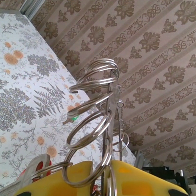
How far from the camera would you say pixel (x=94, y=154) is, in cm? 57.3 cm.
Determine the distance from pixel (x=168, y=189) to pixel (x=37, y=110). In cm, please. 47.7 cm.
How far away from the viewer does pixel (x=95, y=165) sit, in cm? 55.4 cm.
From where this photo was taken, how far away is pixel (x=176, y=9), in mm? 582 mm.
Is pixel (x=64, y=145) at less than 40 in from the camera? Yep.
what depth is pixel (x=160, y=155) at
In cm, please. 76.3 cm.
